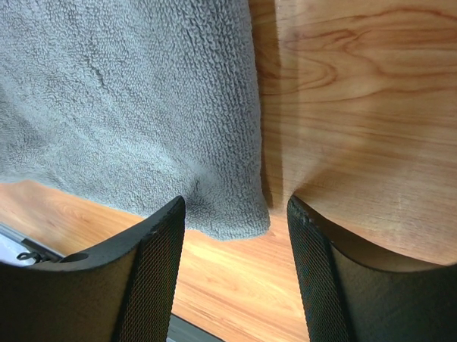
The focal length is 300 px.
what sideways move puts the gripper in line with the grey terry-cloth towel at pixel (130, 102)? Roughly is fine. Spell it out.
five centimetres to the left
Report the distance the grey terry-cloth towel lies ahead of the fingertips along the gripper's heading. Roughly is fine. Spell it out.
three centimetres
